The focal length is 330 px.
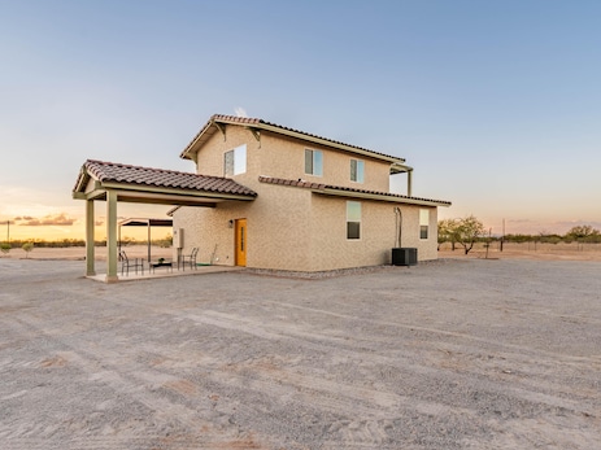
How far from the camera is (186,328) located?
583 centimetres

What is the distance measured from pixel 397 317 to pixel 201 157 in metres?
14.8

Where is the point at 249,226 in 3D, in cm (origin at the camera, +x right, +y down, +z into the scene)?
(-245, 7, 1514)

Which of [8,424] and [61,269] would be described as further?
[61,269]

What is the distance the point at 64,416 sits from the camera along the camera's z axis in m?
2.79

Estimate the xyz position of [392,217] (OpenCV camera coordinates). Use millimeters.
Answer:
(4674, -382, 17691)

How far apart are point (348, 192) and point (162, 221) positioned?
9.91 m

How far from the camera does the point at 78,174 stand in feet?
41.7

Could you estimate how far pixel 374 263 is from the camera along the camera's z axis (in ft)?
54.6

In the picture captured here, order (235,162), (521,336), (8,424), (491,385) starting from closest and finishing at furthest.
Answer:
(8,424) < (491,385) < (521,336) < (235,162)

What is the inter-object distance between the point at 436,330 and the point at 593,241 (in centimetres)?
5376

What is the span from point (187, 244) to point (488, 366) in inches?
635

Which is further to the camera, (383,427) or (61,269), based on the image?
(61,269)

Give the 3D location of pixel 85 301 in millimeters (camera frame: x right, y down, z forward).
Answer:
(-5747, 2034, 8131)

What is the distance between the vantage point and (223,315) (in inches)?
267

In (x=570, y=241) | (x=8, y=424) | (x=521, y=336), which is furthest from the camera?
(x=570, y=241)

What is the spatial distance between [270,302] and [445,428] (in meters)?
5.62

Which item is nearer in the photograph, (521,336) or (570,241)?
(521,336)

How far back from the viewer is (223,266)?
15.8 m

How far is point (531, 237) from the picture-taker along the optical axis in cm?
5165

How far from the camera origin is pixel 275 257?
561 inches

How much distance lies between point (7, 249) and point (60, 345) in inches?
1296

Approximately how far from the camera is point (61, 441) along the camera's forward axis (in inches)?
95.6
